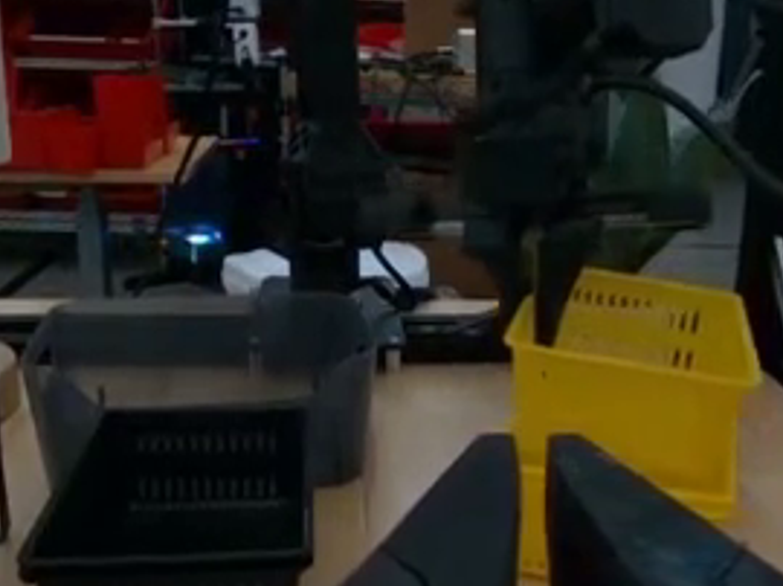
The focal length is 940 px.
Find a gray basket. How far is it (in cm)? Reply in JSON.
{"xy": [126, 355], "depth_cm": 70.8}
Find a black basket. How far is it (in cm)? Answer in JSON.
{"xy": [192, 520], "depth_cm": 49.8}
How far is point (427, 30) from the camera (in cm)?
235.0
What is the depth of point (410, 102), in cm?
225.1
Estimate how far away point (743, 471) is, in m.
0.59
